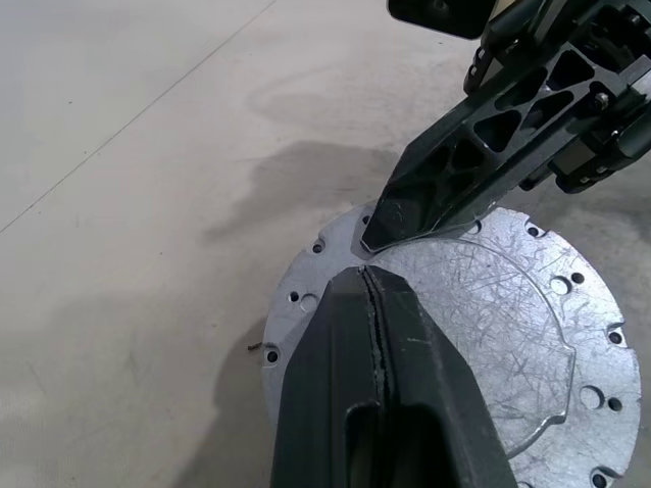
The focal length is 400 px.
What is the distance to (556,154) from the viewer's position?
112 mm

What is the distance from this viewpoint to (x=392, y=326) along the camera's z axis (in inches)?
2.70

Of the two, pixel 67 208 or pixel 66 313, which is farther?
pixel 67 208

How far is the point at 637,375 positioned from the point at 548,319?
0.074ft

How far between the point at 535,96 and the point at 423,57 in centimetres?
16.9

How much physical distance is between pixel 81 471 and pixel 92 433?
1.1cm

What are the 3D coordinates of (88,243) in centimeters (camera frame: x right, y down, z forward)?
(-10.5, 0.0, 17.5)

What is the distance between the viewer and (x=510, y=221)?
0.379ft

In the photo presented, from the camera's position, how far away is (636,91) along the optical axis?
0.100 metres

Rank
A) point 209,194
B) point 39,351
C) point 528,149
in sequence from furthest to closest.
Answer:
point 209,194 > point 39,351 > point 528,149

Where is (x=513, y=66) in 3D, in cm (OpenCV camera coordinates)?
(5.0, -4.7, 10.5)

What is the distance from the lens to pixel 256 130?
0.219 meters

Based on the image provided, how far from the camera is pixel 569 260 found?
0.356ft

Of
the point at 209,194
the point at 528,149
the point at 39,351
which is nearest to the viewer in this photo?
the point at 528,149

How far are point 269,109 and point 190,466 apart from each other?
0.603 feet

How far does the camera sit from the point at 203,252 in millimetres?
168

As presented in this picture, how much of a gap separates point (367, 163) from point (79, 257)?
0.448 ft

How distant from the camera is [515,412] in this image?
8.9cm

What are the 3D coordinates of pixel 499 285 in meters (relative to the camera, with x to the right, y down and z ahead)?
(0.046, 0.011, 0.106)

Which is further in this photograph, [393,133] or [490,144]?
[393,133]

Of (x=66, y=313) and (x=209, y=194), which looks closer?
(x=66, y=313)

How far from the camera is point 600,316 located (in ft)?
0.330

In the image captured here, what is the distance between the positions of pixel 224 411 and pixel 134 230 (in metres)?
0.096
